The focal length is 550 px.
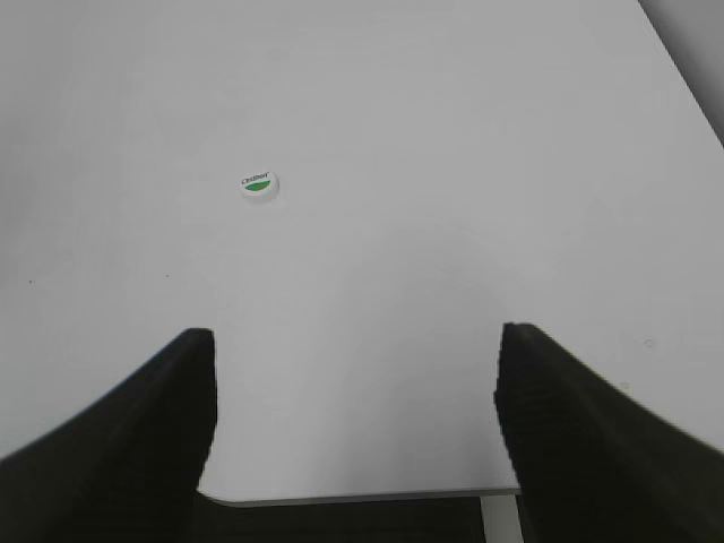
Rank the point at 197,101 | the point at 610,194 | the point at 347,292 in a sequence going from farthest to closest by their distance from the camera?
the point at 197,101, the point at 610,194, the point at 347,292

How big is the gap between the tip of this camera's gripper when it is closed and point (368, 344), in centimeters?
25.4

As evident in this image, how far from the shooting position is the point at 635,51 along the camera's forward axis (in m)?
0.550

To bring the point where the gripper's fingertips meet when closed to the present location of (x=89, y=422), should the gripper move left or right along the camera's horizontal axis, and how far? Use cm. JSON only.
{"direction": "left", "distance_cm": 3.9}

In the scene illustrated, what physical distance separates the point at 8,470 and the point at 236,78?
52.0 cm

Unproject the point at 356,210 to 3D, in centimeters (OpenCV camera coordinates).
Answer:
(-0.6, -3.2, 44.2)

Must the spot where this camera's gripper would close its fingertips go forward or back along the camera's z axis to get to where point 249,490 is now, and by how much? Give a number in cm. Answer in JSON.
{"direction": "forward", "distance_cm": 20.0}

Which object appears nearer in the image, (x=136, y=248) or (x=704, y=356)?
(x=704, y=356)

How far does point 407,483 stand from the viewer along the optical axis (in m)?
0.320

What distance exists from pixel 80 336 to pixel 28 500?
1.170 ft

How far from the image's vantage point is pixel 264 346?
37.4cm

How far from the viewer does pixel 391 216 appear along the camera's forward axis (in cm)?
43.7

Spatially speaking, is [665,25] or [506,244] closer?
[506,244]

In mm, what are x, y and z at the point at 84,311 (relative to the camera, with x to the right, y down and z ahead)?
(-197, 43, 394)

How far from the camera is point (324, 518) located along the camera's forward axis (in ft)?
1.060

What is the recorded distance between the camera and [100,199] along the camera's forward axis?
0.456m

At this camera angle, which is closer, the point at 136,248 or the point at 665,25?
the point at 136,248

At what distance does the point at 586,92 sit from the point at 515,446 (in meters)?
0.479

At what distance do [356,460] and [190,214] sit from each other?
0.769ft

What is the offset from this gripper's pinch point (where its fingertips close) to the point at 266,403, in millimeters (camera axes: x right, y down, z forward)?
(-61, 71, 230)

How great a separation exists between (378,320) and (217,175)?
0.194 m

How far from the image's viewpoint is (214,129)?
1.648 ft

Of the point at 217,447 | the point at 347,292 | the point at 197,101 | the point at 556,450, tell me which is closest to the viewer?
the point at 556,450

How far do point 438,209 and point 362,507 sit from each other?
0.730ft

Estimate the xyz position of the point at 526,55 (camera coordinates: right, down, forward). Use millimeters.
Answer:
(160, -193, 552)

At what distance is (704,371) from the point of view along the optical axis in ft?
1.163

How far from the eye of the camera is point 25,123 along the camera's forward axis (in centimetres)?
51.4
